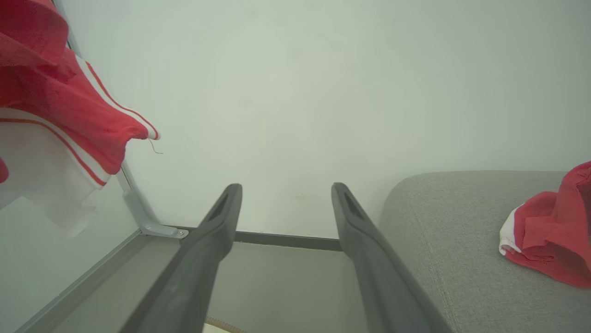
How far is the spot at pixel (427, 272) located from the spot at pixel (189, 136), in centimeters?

71 centimeters

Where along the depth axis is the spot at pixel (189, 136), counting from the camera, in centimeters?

70 centimeters

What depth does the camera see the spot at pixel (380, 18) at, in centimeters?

45 centimeters

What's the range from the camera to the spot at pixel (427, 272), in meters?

0.31 meters

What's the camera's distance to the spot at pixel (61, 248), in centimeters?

65 centimeters

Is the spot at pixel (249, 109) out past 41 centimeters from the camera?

yes

